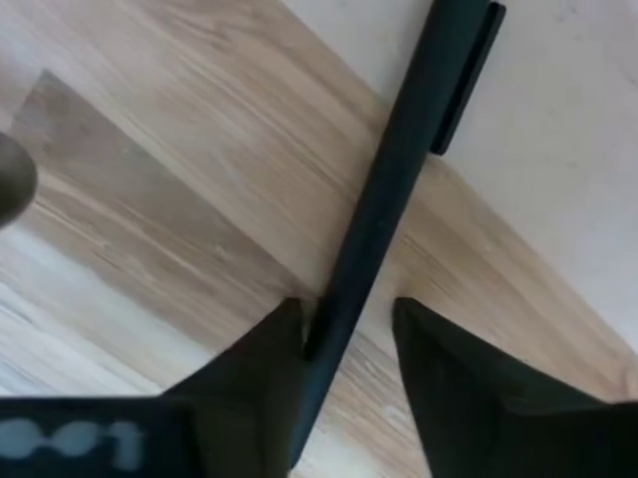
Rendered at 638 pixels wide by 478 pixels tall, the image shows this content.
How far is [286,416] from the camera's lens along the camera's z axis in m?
0.075

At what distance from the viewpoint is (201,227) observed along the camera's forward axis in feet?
0.309

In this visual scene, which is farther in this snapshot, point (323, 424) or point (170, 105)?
point (323, 424)

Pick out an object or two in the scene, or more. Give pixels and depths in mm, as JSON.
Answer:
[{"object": "black pen", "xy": [382, 226], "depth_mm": 87}]

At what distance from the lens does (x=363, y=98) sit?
0.082 m

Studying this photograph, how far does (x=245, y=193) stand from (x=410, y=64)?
0.134 feet

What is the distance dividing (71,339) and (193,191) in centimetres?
5.3

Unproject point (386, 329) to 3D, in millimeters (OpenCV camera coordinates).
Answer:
(15, 21, 99)

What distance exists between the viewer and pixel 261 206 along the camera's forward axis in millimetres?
91

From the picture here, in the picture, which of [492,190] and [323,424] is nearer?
[492,190]

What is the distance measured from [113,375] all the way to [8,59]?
76 millimetres

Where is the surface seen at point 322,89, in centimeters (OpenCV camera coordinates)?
(0.1, -2.8, 8.2)

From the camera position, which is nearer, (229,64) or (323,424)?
(229,64)

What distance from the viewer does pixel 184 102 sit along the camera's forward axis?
85 millimetres

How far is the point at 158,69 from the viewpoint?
83 mm

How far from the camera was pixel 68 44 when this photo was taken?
83 millimetres

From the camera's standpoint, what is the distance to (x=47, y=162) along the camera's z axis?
9.1 centimetres

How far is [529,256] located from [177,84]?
8.0 cm
